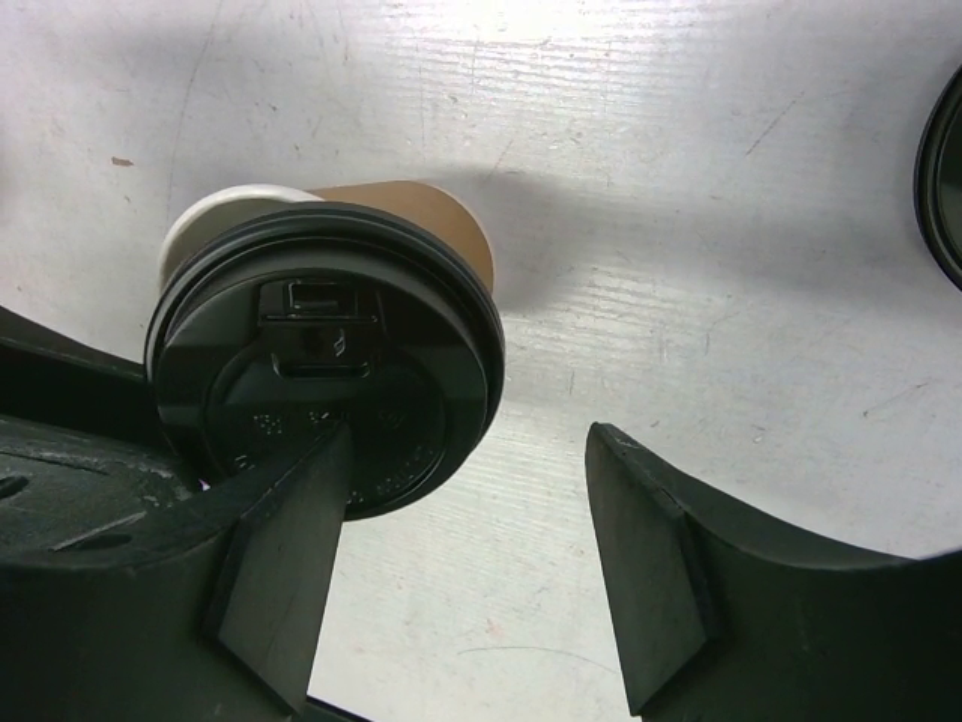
Prompt: If the round black plastic lid @ (940, 151) is the target, is a rightward correction in the camera view the wrong move?
[a] no
[b] yes
Response: a

Prompt: Suppose the lens faces north horizontally: is the round black plastic lid @ (940, 151) more to the east or west of the image centre?
[a] west
[b] east
Response: b

